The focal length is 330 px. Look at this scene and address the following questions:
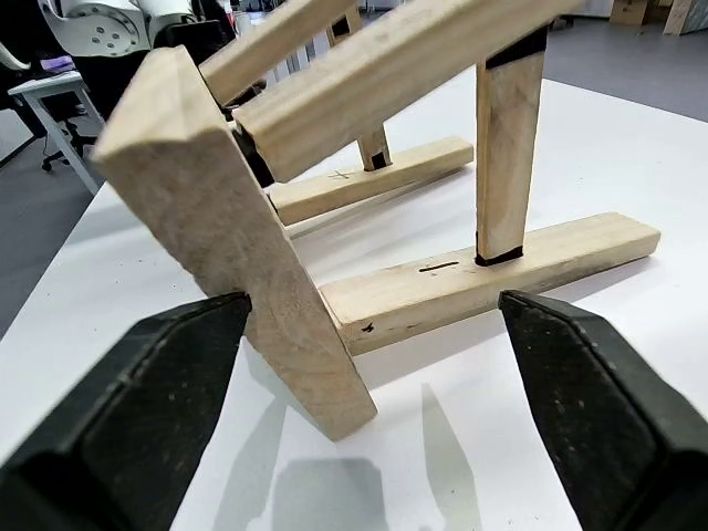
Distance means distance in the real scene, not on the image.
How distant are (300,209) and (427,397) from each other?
0.653 ft

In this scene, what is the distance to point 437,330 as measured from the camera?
0.657ft

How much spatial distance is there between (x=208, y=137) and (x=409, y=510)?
0.147 metres

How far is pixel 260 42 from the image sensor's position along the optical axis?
21.3 cm

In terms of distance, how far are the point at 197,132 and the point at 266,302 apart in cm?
4.8

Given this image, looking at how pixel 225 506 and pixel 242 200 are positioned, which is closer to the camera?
pixel 242 200

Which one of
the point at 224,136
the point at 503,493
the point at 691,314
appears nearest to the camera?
the point at 224,136

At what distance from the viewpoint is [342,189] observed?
303mm

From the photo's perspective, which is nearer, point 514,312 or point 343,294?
point 514,312

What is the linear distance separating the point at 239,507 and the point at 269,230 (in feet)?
0.417

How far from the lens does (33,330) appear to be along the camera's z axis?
24.2 centimetres

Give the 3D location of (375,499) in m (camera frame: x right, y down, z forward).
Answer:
(0.003, 0.090, 0.140)

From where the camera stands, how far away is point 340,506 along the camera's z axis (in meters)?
0.140

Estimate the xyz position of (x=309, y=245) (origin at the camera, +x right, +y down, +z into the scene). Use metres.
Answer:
(-0.050, -0.032, 0.287)

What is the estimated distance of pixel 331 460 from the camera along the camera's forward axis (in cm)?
15.4

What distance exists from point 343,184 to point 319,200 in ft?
0.089

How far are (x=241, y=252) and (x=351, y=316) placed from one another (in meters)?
0.098

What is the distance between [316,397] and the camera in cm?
13.8

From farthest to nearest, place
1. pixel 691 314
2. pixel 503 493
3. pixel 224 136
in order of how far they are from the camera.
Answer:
pixel 691 314, pixel 503 493, pixel 224 136

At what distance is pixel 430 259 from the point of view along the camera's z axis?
21.0cm

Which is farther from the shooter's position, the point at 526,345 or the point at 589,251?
the point at 589,251

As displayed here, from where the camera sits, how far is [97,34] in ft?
1.015

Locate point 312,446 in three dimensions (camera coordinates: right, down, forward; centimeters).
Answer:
(-2.6, 7.8, 16.0)
